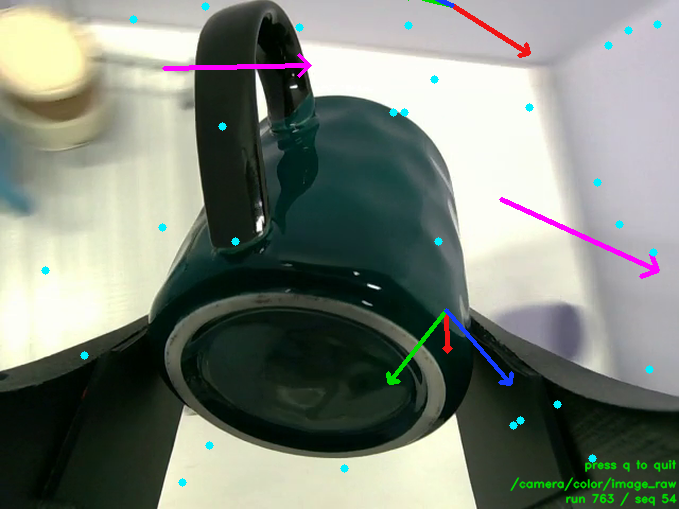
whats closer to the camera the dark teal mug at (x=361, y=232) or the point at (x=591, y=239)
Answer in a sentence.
Of the point at (x=591, y=239) and the dark teal mug at (x=361, y=232), the one nearer the lens is the dark teal mug at (x=361, y=232).
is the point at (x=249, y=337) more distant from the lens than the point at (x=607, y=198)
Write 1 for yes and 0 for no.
0
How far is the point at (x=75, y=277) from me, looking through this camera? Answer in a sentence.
In this image, the depth of the point at (x=75, y=277) is roughly 38.0 cm.
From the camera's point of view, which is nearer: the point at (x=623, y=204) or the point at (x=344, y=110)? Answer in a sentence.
Comparing the point at (x=623, y=204) and the point at (x=344, y=110), the smaller distance from the camera belongs to the point at (x=344, y=110).
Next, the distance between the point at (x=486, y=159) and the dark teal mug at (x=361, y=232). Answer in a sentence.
In the real scene, the point at (x=486, y=159) and the dark teal mug at (x=361, y=232) are separated by 59.4 cm, point to point.
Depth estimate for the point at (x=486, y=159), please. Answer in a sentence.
The range from the camera to the point at (x=486, y=159) is 62.2 cm.
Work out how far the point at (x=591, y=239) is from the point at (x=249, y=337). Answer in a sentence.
In the real scene, the point at (x=591, y=239) and the point at (x=249, y=337) are separated by 80.1 cm, point to point.
